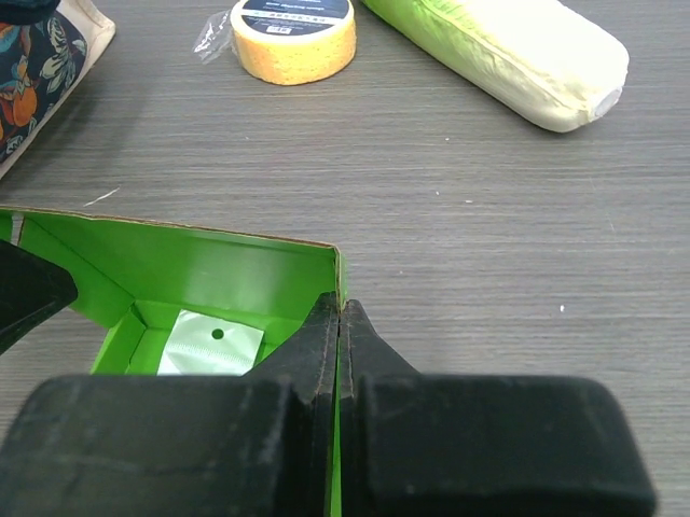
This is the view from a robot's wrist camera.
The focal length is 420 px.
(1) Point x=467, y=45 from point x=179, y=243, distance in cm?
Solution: 28.2
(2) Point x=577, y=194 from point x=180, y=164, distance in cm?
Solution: 28.3
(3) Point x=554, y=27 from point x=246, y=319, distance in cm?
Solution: 28.2
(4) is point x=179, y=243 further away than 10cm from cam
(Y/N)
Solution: Y.
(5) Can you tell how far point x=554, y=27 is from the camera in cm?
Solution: 28.8
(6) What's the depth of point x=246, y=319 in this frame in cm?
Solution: 21.2
